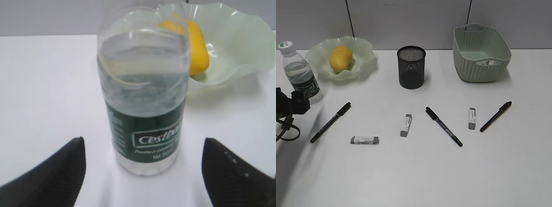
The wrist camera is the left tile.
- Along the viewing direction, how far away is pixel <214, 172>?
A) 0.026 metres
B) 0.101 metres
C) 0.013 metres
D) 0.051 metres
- B
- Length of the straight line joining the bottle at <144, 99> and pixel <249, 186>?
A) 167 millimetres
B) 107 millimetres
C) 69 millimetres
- C
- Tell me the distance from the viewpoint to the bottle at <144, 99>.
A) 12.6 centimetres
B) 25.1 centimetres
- A
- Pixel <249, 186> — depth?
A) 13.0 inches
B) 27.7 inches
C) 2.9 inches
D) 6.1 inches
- C
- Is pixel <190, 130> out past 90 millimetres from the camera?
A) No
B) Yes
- B
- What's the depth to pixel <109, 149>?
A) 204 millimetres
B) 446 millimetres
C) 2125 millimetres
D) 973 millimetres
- A
